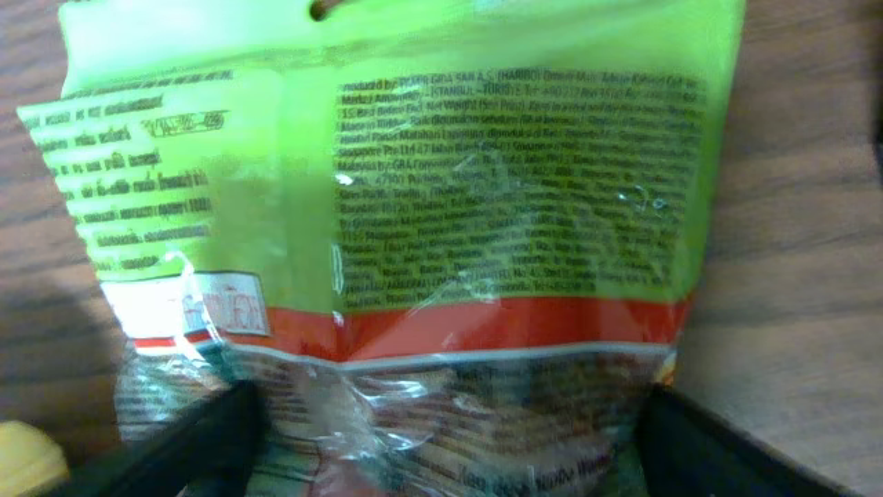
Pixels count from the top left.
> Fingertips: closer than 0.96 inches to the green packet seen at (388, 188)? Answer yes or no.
No
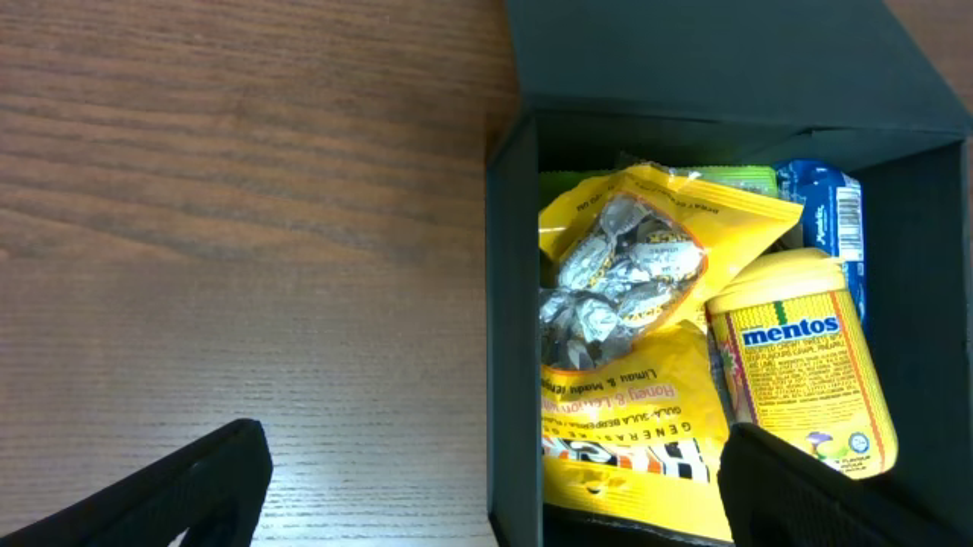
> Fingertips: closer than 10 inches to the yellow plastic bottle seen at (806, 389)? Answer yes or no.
Yes
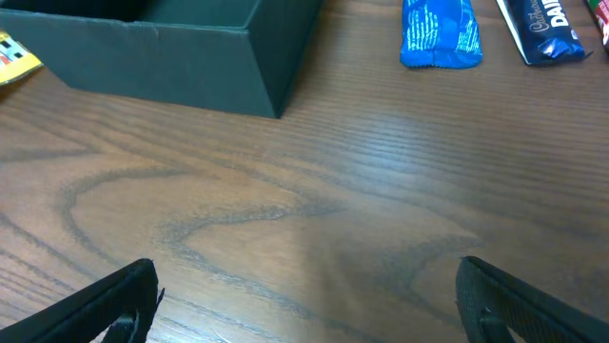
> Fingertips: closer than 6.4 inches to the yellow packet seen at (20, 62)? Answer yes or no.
No
